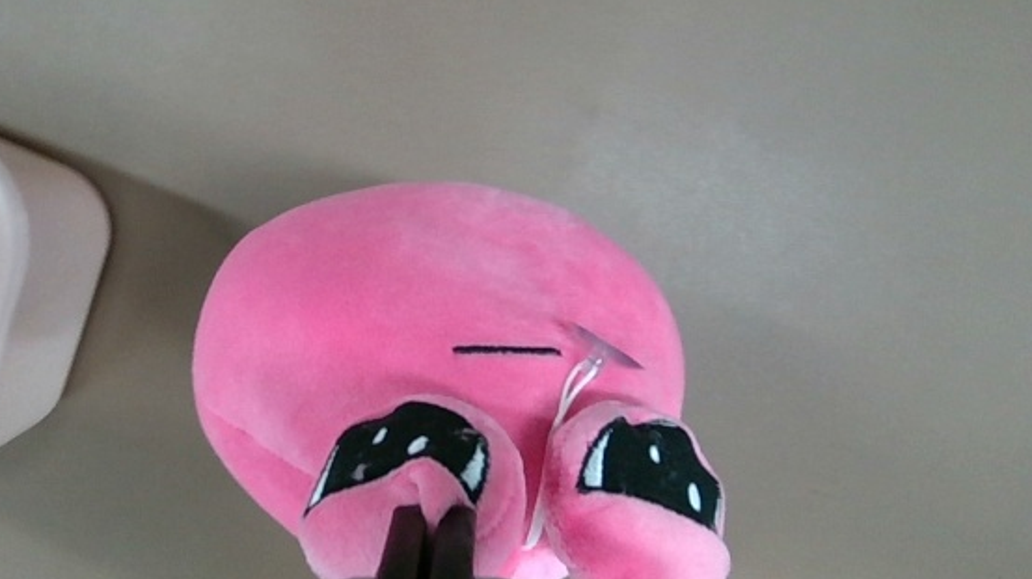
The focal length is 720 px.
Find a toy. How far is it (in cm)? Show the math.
Position in the image: (429, 345)
Endpoints: (195, 355), (679, 420)
Size in pixels = √((679 − 195)² + (420 − 355)²) = 488 px
Actual size ≈ 15.3 cm
Distance from the camera = focal length × actual size ÷ size in pixels = 720 × 15.3 ÷ 488 = 22.6 cm
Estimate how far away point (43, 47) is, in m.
0.485
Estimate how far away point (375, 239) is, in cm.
23.6
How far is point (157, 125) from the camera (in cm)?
48.9
